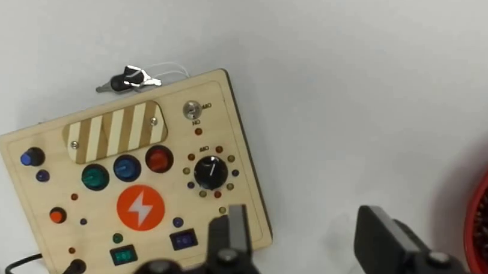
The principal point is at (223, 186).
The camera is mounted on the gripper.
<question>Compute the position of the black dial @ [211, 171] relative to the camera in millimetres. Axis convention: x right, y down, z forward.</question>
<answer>-8, -11, 345</answer>
